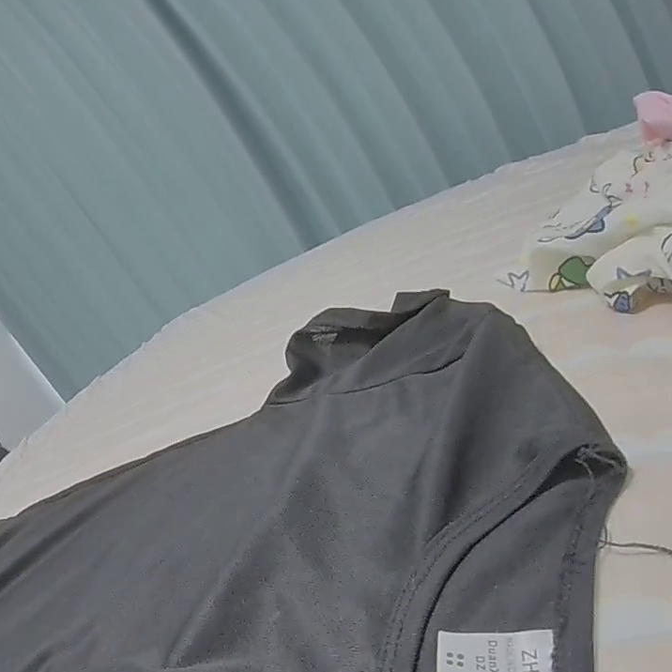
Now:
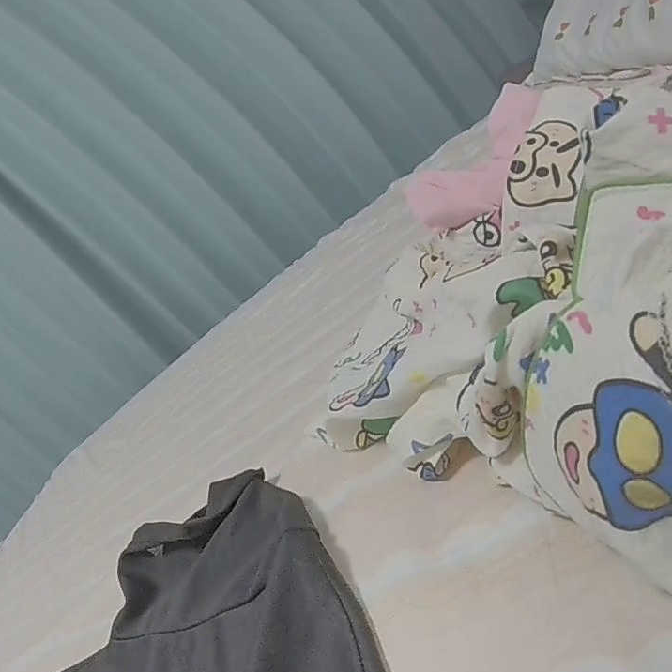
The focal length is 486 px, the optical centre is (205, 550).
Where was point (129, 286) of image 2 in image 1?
[288, 166]
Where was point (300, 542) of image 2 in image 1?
[502, 324]
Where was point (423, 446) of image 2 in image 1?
[626, 274]
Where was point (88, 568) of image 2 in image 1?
[219, 378]
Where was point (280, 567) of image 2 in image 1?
[480, 337]
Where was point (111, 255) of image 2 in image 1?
[278, 131]
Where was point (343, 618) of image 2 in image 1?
[546, 369]
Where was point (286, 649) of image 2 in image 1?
[487, 387]
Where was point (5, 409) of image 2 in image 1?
[127, 259]
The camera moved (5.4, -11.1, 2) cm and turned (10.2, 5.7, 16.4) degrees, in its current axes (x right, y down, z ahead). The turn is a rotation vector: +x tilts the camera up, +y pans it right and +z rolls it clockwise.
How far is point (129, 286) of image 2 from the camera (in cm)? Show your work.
Match in image 1: (288, 166)
Lens distortion: too large to triangulate
Depth by eye: about 144.0 cm
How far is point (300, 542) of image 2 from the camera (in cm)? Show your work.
Match in image 1: (502, 324)
Lens distortion: too large to triangulate
Depth by eye: about 23.4 cm
